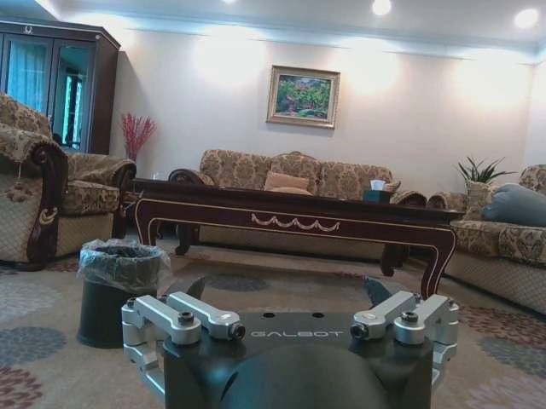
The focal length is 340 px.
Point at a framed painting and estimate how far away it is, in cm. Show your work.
Pixel: (304, 94)
Endpoints: (270, 93), (337, 100)
Size in pixels = sqrt((337 - 270)^2 + (100 - 93)^2) = 67 px
True size: about 77.4 cm
Distance from the camera = focal length * true size / size in pixels = 340 * 77.4 / 67 = 392.8 cm
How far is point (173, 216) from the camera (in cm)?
173.6
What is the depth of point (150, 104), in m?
3.878
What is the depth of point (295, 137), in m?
3.850
